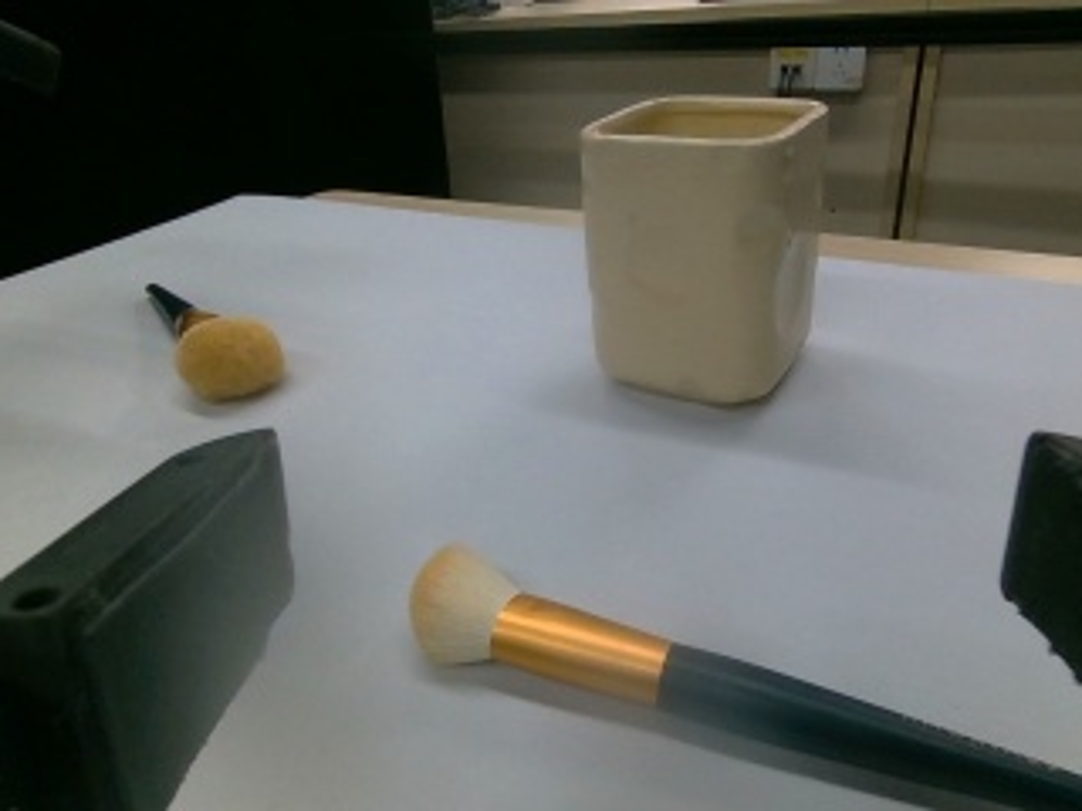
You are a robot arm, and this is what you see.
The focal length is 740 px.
the copper ferrule @ column 569, row 647 len: 4.3 cm
the copper ferrule @ column 569, row 647 width estimate: 1.7 cm
the cup @ column 701, row 160 depth: 25.2 cm
distance camera to the copper ferrule @ column 569, row 647: 19.0 cm
the brush @ column 481, row 620 range from camera: 19.7 cm
